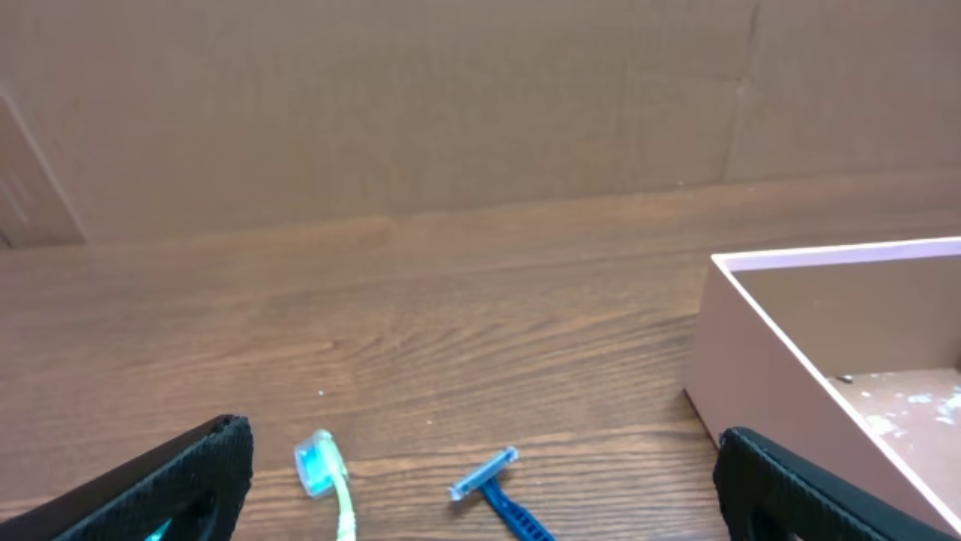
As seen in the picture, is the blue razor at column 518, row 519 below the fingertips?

yes

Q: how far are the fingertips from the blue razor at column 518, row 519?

roughly 18.3 cm

